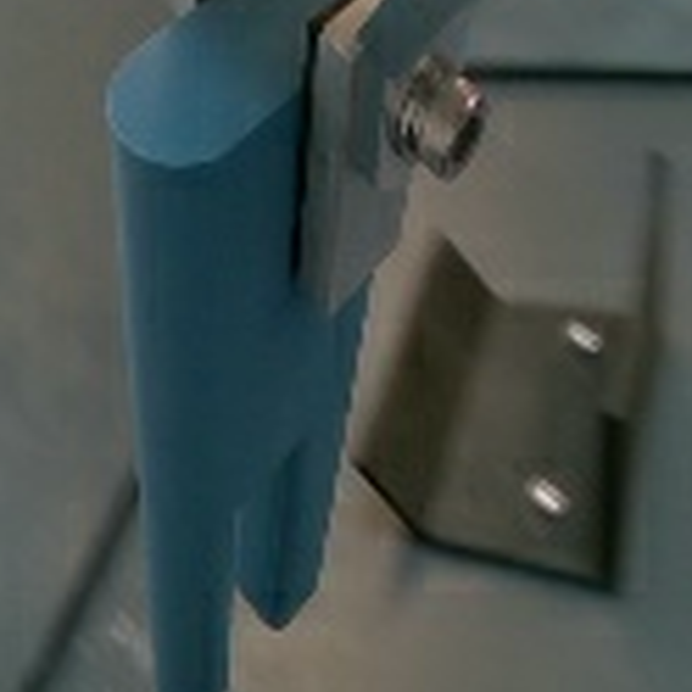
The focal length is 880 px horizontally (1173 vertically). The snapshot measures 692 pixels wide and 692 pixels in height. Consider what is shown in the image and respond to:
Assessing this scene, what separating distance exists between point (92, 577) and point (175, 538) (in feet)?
0.837

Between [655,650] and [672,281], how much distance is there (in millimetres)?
162

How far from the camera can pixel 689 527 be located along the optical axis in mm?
368

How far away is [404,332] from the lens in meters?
0.411

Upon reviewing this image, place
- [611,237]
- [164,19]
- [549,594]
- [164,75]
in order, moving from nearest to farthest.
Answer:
1. [164,75]
2. [549,594]
3. [611,237]
4. [164,19]

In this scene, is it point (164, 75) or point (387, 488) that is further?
point (387, 488)

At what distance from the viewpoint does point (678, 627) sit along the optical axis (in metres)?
0.344

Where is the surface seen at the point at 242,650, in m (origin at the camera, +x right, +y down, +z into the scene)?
(-0.044, 0.097, 0.368)

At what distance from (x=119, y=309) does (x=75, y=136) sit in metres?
0.085

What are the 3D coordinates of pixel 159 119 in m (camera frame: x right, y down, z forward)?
(-0.026, -0.023, 0.117)

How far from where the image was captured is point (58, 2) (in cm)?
50.9

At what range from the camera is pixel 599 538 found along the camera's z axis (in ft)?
1.190

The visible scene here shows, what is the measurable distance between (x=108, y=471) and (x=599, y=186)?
0.291 meters

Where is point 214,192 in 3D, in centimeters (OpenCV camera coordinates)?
(-1.8, -1.6, 11.9)

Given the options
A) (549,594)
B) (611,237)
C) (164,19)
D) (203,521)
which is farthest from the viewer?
(164,19)

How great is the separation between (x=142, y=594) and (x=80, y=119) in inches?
8.38

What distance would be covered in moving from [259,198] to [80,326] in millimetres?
337

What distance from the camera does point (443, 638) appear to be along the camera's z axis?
0.357 metres

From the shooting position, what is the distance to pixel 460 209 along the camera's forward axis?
20.44 inches

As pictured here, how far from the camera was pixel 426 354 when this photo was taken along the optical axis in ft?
1.358

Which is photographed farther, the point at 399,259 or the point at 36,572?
the point at 399,259

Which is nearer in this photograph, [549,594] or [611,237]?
[549,594]

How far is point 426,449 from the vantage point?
1.298ft
